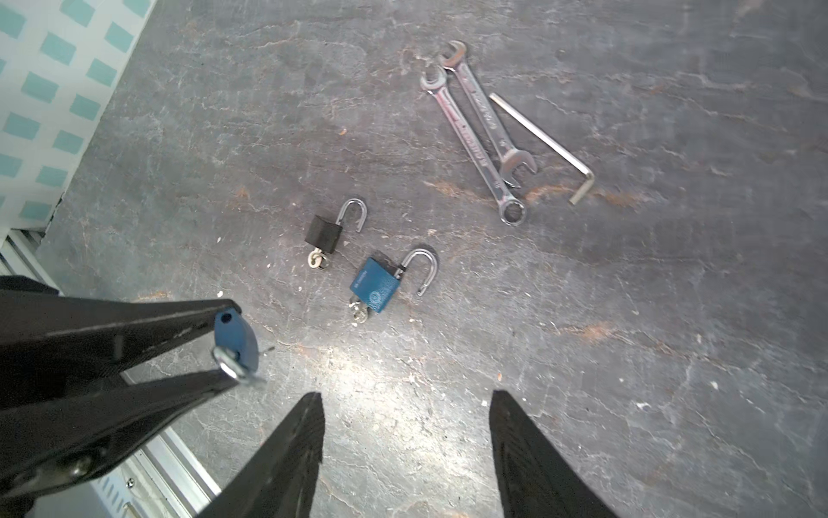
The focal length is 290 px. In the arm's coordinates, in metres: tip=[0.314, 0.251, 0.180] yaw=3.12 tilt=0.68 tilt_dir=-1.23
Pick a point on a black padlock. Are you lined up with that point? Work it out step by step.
Black padlock: at (323, 231)
Going straight down, the gripper lands at: (456, 340)
Offset right in the picture ≈ -0.128 m
Offset up in the picture ≈ 0.097 m
Picture right, in the arm's axes = (cos(yaw), sin(yaw)) = (cos(3.12), sin(3.12)) = (-1.000, 0.022)
Picture up, in the arm's axes = (-sin(yaw), cos(yaw)) = (-0.022, -1.000)
Move = offset right × picture right + offset up × picture up = -0.128 × (-1.000, 0.022) + 0.097 × (-0.022, -1.000) = (0.126, -0.100) m
Target = tip + move = (0.314, 0.251) + (0.126, -0.100) = (0.440, 0.151) m
Distance to move = √(0.126² + (-0.100)²) = 0.161 m
Lined up (within 0.02 m)? 0.161 ≥ 0.02, so no
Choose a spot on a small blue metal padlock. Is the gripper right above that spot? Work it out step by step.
Small blue metal padlock: at (375, 285)
Going straight down, the gripper lands at: (456, 340)
Offset right in the picture ≈ -0.071 m
Offset up in the picture ≈ 0.045 m
Picture right, in the arm's axes = (cos(yaw), sin(yaw)) = (cos(3.12), sin(3.12)) = (-1.000, 0.022)
Picture up, in the arm's axes = (-sin(yaw), cos(yaw)) = (-0.022, -1.000)
Move = offset right × picture right + offset up × picture up = -0.071 × (-1.000, 0.022) + 0.045 × (-0.022, -1.000) = (0.070, -0.047) m
Target = tip + move = (0.314, 0.251) + (0.070, -0.047) = (0.384, 0.204) m
Distance to move = √(0.070² + (-0.047)²) = 0.084 m
Lined up (within 0.02 m)? 0.084 ≥ 0.02, so no
